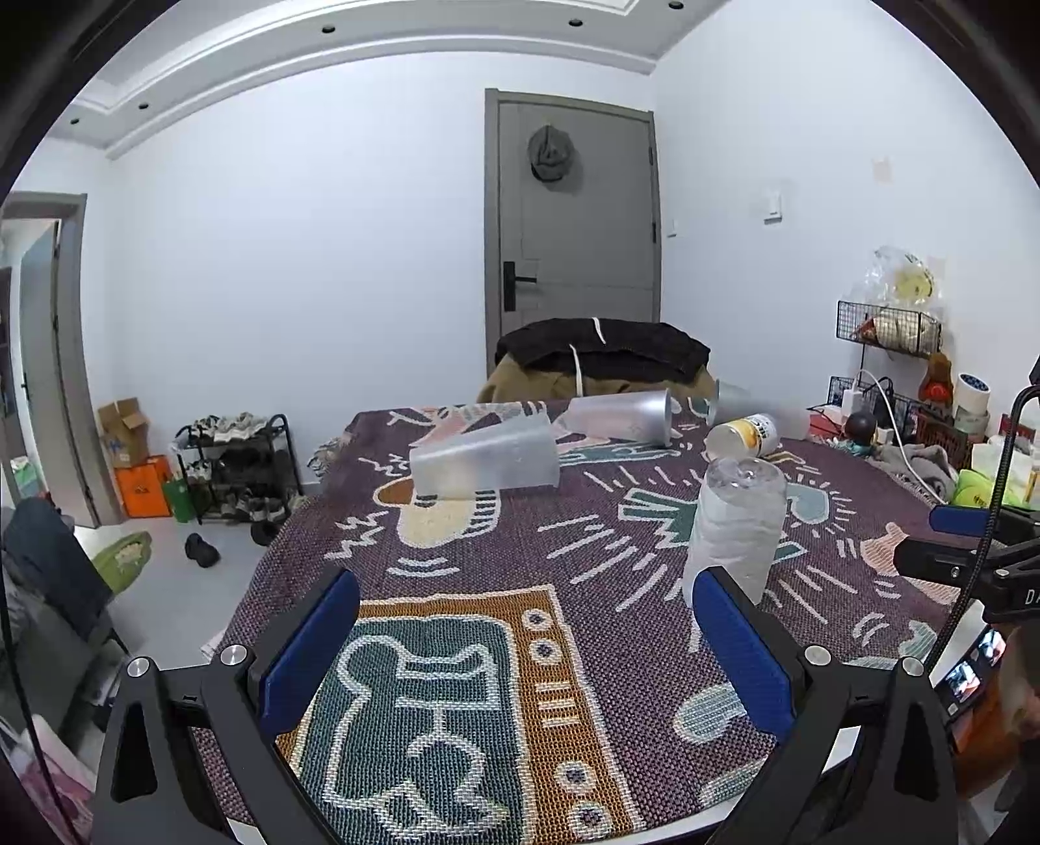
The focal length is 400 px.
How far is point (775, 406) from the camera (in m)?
0.589
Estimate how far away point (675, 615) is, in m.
0.253
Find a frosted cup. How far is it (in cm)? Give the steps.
Pixel: (514, 453)
Opposite edges: (411, 468), (556, 449)
Apparent size = sqrt((556 - 411)**2 + (468 - 449)**2) = 146 px
Actual size ~ 15.2 cm
Distance = focal length * actual size / apparent size = 400 * 15.2 / 146 = 41.6 cm
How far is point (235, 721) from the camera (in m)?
0.043
